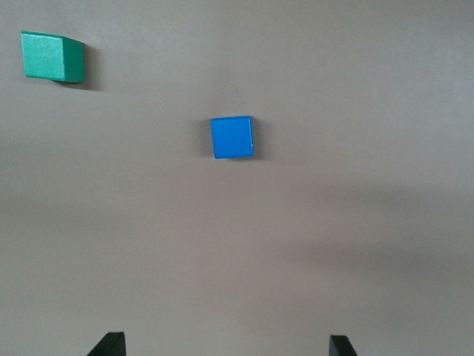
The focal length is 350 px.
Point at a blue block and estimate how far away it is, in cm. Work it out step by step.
Position in the image: (232, 136)
Edges: (231, 118), (233, 157)
Size in pixels = √((233 - 231)² + (157 - 118)²) = 39 px
Physical size ≈ 4.8 cm
Depth = focal length · physical size / size in pixels = 350 · 4.8 / 39 = 43.1 cm
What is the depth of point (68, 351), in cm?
59.6
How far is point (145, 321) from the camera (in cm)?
57.3
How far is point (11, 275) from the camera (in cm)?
54.9
